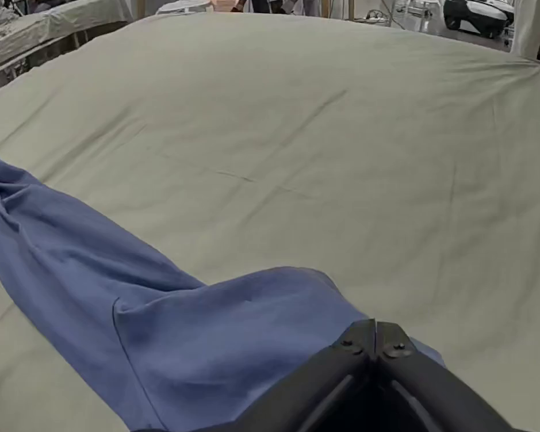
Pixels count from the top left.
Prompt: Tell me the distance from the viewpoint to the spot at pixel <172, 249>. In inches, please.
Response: 11.5 in

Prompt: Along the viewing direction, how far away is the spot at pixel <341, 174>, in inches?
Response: 13.4 in

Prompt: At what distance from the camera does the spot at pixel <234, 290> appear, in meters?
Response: 0.195 m

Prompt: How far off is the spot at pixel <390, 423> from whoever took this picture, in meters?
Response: 0.074 m

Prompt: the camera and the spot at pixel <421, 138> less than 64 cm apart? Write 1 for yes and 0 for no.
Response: 1

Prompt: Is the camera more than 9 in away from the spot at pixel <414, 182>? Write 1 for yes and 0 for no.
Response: 1

